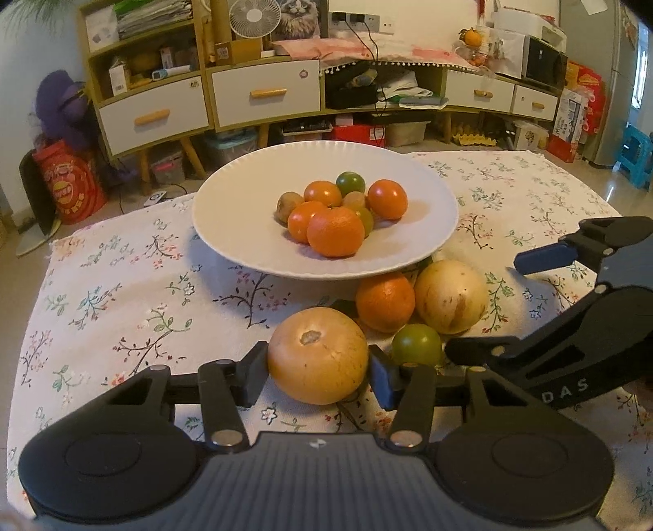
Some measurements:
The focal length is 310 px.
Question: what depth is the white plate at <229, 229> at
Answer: Approx. 214 mm.

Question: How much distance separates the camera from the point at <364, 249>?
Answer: Approx. 211 mm.

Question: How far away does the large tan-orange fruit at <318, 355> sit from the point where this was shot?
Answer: Approx. 128 mm.

